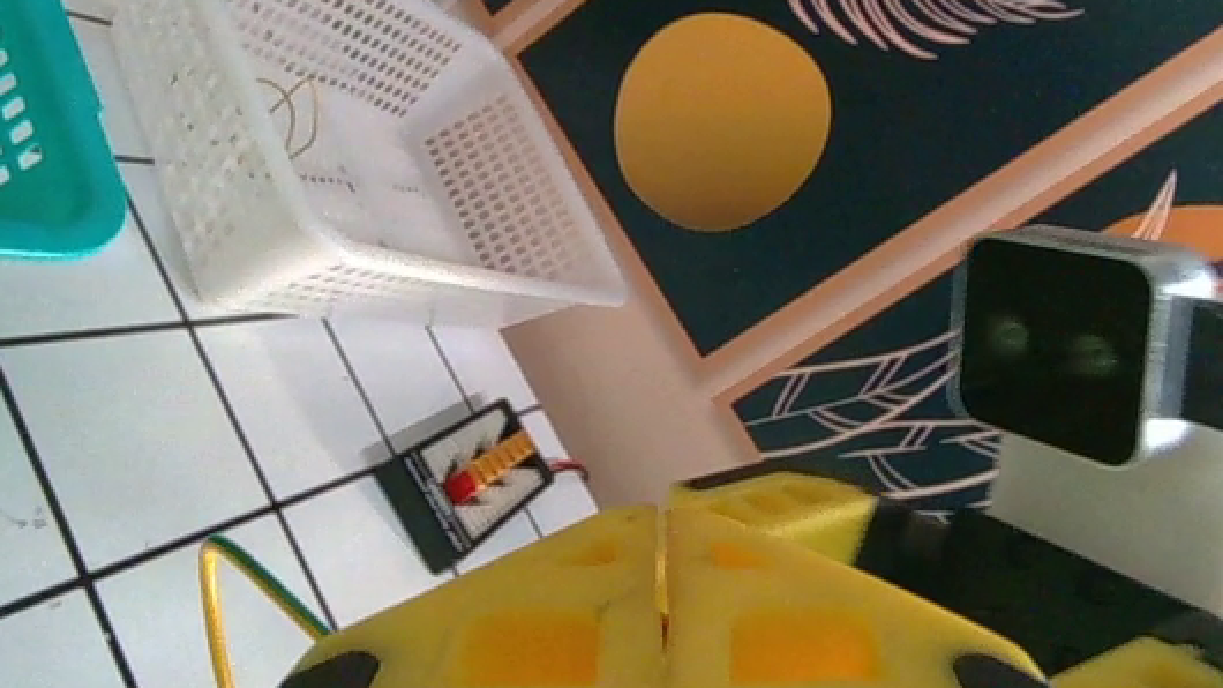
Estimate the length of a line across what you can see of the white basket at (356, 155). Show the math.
Real size: about 31.7 cm
Edges: (113, 31), (582, 304)
Size in the image = sqrt((582 - 113)^2 + (304 - 31)^2) = 543 px
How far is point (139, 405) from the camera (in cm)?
39.6
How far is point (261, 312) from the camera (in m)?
0.497
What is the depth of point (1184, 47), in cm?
62.9
